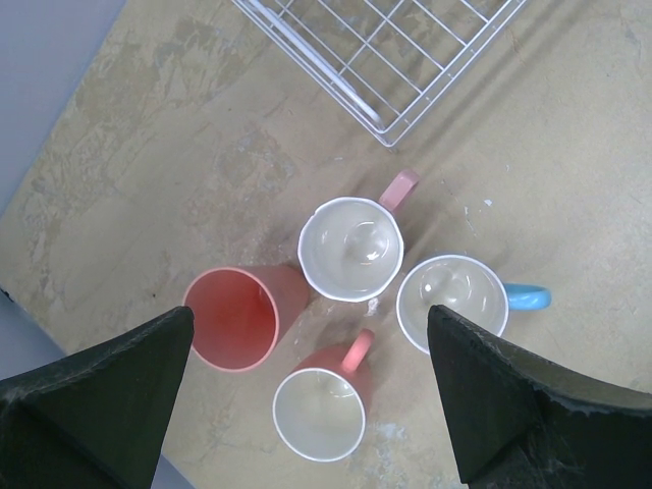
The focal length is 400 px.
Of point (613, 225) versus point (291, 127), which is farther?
point (291, 127)

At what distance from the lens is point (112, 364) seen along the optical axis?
93mm

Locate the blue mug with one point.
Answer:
[453, 302]

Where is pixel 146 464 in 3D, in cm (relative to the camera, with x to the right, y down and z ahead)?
(-5.2, 6.1, 11.0)

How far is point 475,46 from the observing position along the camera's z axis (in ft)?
1.253

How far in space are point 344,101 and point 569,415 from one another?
15.29 inches

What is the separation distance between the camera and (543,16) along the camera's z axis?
0.366 meters

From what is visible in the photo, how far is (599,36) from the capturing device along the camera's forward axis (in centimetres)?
35.7

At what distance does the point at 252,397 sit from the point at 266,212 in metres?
0.217

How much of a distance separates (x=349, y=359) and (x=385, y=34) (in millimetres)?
321

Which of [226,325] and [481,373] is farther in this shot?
[226,325]

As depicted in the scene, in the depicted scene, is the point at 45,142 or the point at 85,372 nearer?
the point at 85,372

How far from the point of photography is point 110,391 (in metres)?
0.092

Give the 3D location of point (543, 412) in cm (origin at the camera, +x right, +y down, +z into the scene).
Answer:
(3.8, 2.9, 6.9)

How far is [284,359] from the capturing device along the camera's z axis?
450 millimetres

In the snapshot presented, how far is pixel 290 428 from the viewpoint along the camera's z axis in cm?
35.2

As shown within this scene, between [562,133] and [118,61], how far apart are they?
1.645 ft

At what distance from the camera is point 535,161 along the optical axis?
37.7 centimetres
